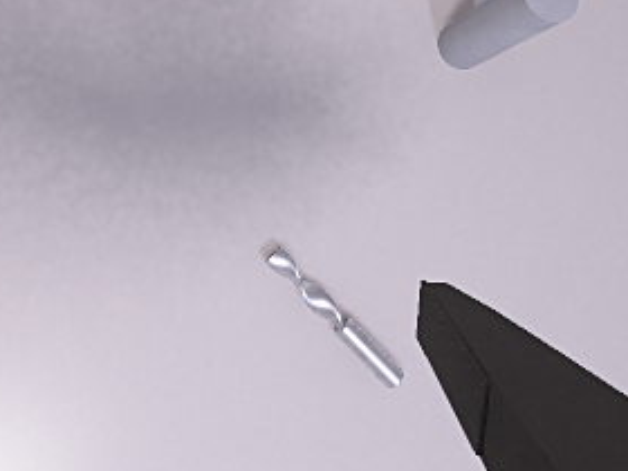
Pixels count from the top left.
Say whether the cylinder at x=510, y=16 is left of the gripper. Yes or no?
no
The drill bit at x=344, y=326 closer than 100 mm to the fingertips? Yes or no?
no
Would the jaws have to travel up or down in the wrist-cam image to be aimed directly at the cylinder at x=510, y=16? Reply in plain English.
As shown by the wrist cam, the gripper reaches the cylinder at x=510, y=16 in aim by moving up.
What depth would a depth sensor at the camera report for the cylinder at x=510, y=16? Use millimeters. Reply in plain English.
As far as I can tell, the cylinder at x=510, y=16 is 337 mm from the camera.
